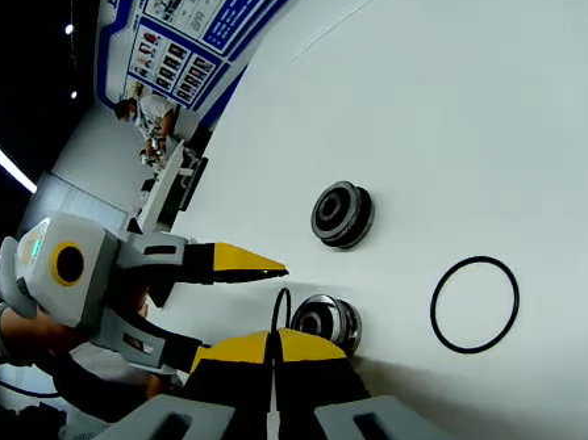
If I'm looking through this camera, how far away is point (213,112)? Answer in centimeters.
325.0 centimeters
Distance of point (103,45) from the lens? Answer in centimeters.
228.6 centimeters
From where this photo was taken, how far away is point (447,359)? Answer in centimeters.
9.8 centimeters
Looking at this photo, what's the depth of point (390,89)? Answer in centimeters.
20.7 centimeters
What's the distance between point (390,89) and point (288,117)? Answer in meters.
0.182 meters
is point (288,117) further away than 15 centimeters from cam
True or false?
true
